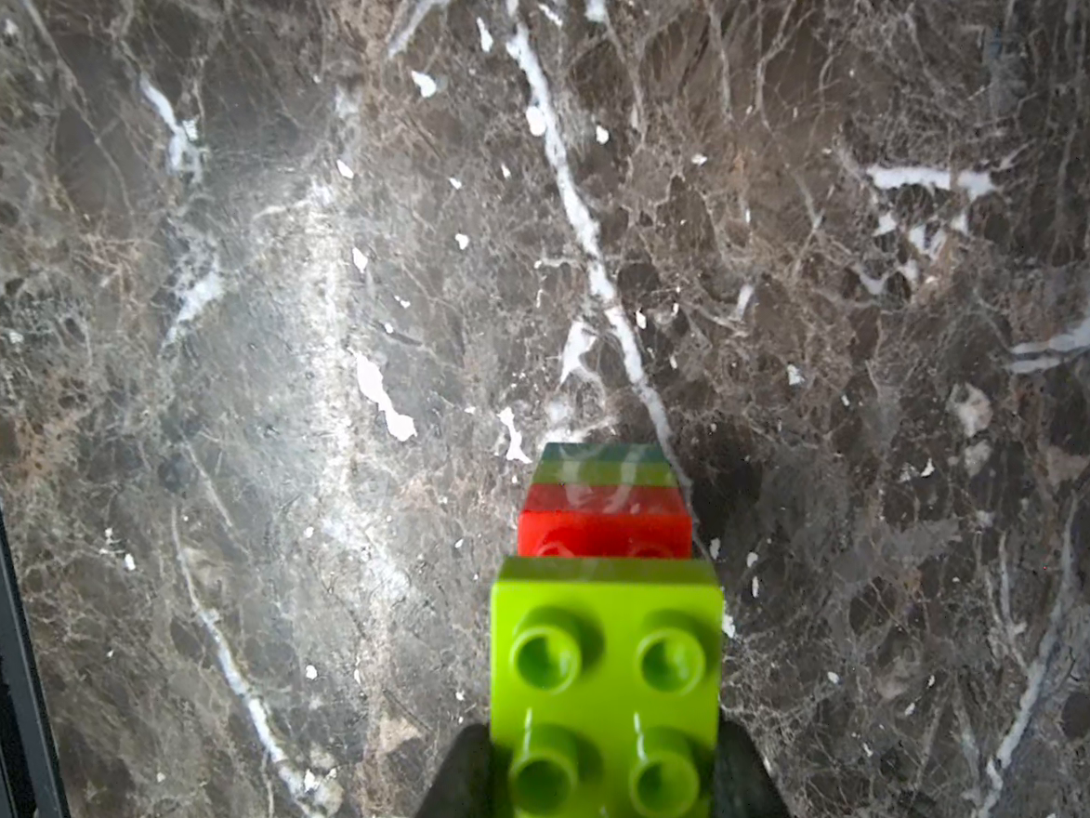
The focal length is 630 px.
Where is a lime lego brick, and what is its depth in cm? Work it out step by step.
Pixel: (606, 628)
Endpoints: (493, 744), (714, 746)
Size in pixels = √((714 - 493)² + (746 - 744)²) = 221 px
Physical size ≈ 3.0 cm
Distance from the camera = focal length · physical size / size in pixels = 630 · 3.0 / 221 = 8.6 cm
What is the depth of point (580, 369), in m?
0.196
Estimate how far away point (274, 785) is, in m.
0.225
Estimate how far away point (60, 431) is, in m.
0.205
